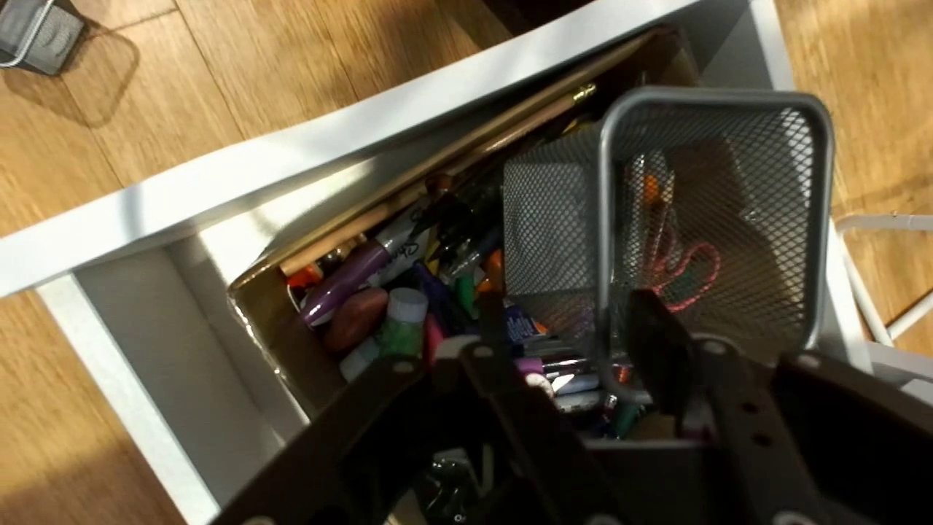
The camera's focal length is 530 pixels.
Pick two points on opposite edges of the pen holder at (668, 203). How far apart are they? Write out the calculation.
Real span ≈ 12.6 cm
Edges: (505, 217), (827, 227)
Span in the image = √((827 - 505)² + (227 - 217)²) = 322 px
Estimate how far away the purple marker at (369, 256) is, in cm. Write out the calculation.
Real span ≈ 8.3 cm
Edges: (302, 318), (430, 201)
Span in the image = √((430 - 302)² + (318 - 201)²) = 173 px
Depth = focal length · real span / span in the image = 530 · 8.3 / 173 = 25.4 cm
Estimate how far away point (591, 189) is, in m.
0.16
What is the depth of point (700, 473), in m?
0.09
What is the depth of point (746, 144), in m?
0.24
